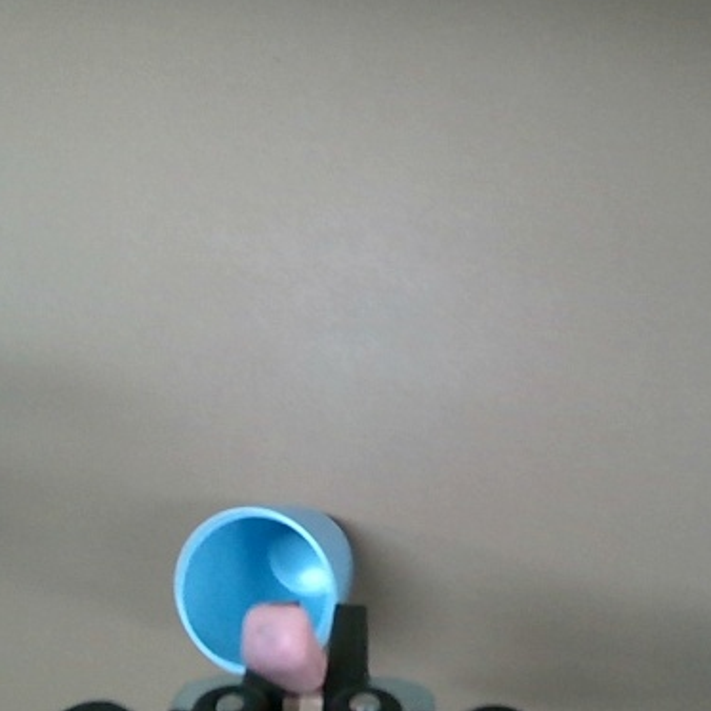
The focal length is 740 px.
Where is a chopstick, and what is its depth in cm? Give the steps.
Pixel: (283, 643)
Edges: (243, 650), (325, 650)
Span in the image = 325 - 243 = 82 px
True span: about 1.5 cm
Depth = focal length * true span / span in the image = 740 * 1.5 / 82 = 13.5 cm
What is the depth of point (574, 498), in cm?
42.8
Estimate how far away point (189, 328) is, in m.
0.469
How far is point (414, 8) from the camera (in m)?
0.455
